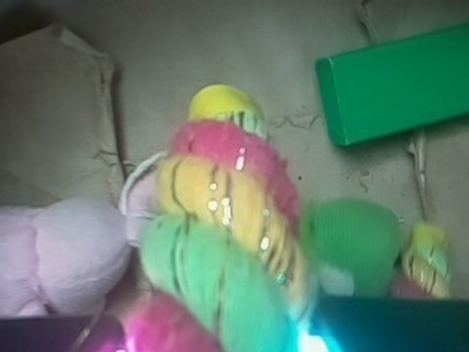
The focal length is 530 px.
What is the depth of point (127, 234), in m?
0.173
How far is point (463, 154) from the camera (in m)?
0.192
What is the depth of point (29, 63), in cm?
19.3
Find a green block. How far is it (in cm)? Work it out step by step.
Location: (405, 84)
Edges: (403, 38), (424, 126)
Size in pixels = √((424 − 403)² + (126 − 38)²) = 90 px
Physical size ≈ 3.0 cm
Distance = focal length × physical size ÷ size in pixels = 530 × 3.0 ÷ 90 = 17.7 cm
